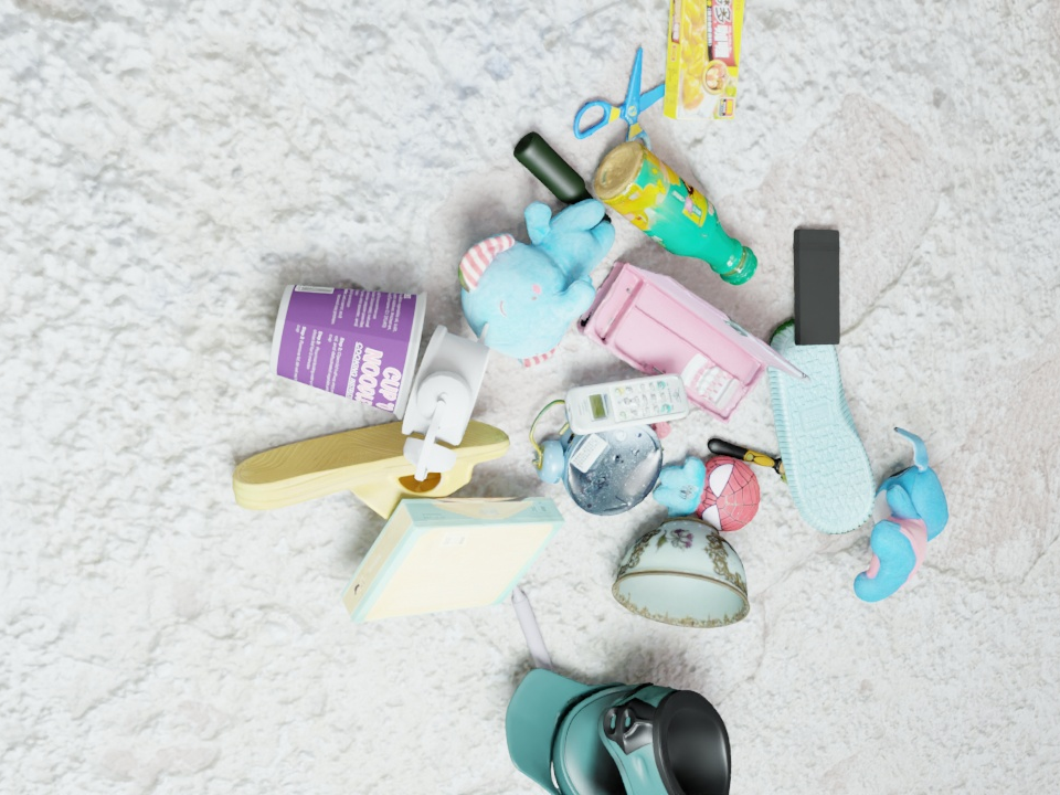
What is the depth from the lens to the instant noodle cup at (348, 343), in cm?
93.6
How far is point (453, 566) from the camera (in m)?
1.012
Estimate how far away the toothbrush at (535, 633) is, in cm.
117.6
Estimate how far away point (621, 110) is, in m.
1.015
